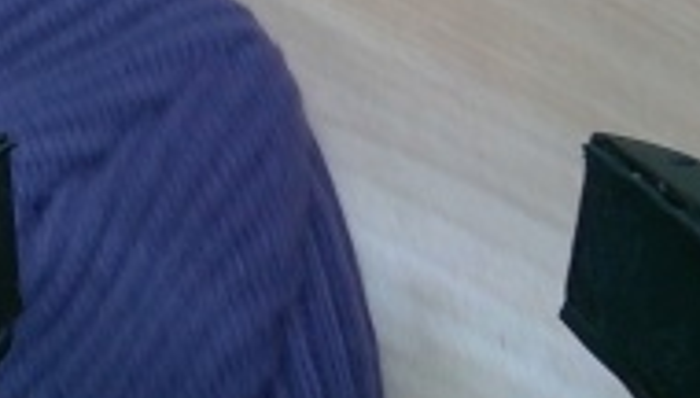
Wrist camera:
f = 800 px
the surface at (278, 57) z-depth	15.2 centimeters
the surface at (628, 130) camera distance	17.4 centimeters
Euclidean distance the surface at (690, 267) to the surface at (248, 226)	7.2 centimeters
the surface at (281, 374) depth value	13.5 centimeters
the surface at (676, 9) range from camera	18.2 centimeters
the surface at (344, 16) farther than the surface at (690, 267) by	9.3 centimeters
the surface at (248, 226) z-depth	13.6 centimeters
